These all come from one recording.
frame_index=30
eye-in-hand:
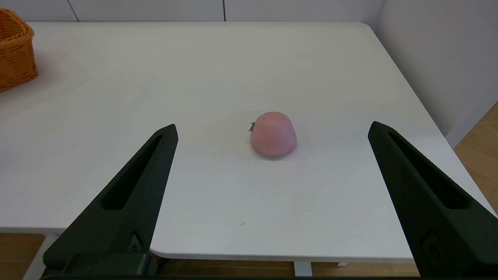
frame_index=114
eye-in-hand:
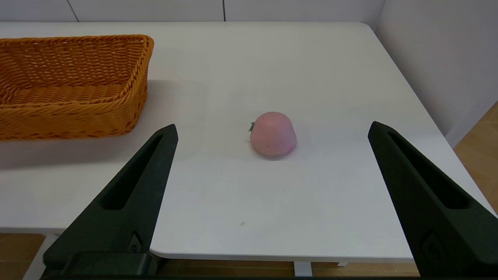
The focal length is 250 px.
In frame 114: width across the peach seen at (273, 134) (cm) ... 6.0
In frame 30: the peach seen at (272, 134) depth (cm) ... 31.6
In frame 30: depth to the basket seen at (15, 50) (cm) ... 42.5
